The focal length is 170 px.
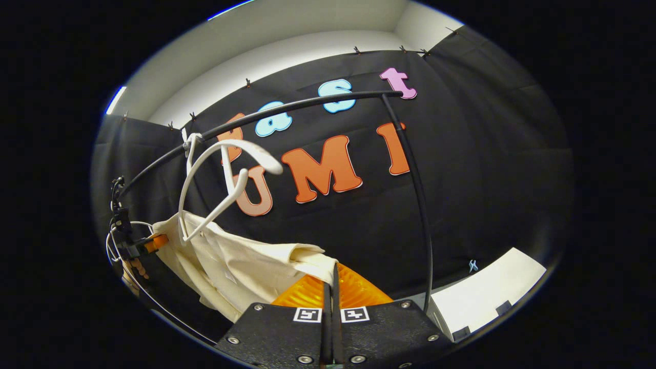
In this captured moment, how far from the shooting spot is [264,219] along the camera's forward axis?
39.64 inches

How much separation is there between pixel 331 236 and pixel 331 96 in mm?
845

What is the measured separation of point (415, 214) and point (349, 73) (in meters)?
1.088

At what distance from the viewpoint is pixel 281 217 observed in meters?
0.976

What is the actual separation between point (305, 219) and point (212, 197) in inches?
32.15

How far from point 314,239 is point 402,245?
553 mm

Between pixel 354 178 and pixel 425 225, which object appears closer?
pixel 425 225

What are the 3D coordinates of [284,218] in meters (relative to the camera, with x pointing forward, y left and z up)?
(0.972, 0.272, -0.207)

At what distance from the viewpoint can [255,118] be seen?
26.6 centimetres

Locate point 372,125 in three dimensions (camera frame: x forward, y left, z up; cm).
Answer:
(82.3, -24.4, 39.7)

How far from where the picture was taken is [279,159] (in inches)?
35.81

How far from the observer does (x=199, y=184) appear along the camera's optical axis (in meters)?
1.036

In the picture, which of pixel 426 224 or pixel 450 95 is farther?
pixel 450 95

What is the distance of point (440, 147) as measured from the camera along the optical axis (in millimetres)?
796

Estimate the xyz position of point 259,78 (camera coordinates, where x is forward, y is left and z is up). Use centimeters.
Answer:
(92.5, 55.0, 98.3)

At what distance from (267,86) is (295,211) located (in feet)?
3.318

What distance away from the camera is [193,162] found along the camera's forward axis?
1.029 meters

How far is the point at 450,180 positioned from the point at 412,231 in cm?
44.2

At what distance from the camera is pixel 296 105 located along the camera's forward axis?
11.07 inches

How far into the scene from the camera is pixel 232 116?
0.956 metres
